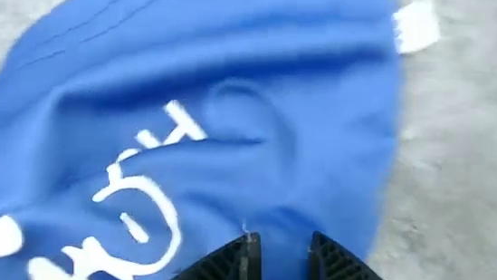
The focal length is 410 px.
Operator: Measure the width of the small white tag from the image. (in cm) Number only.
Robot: 1.5
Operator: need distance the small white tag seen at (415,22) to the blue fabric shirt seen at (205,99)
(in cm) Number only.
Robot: 7.5
